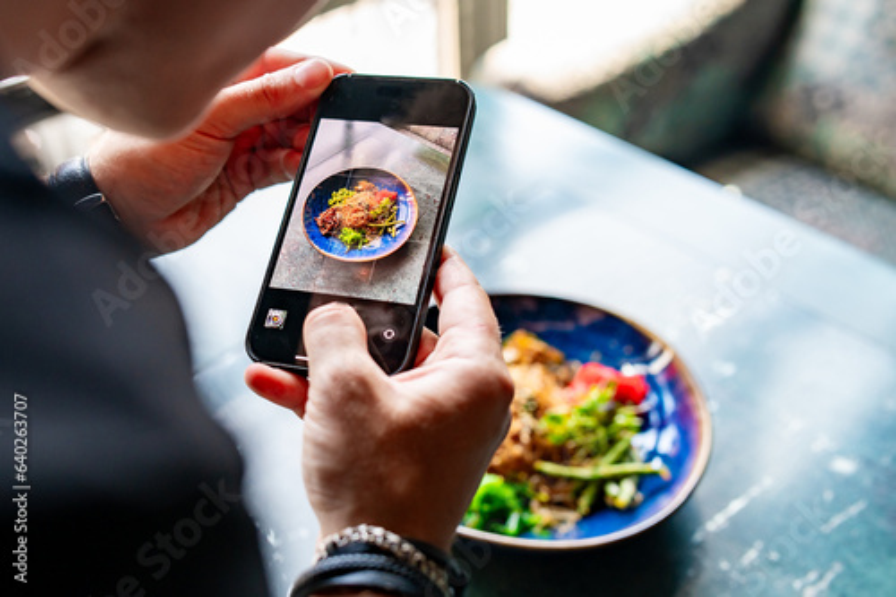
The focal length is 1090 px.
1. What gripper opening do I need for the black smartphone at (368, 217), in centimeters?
8.1
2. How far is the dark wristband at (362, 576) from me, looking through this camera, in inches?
16.7
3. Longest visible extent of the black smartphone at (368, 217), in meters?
0.160
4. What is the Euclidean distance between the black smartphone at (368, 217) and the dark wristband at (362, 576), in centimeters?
19.7
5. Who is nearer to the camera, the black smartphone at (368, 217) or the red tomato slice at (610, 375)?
black smartphone
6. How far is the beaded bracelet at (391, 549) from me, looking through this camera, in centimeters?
43.3
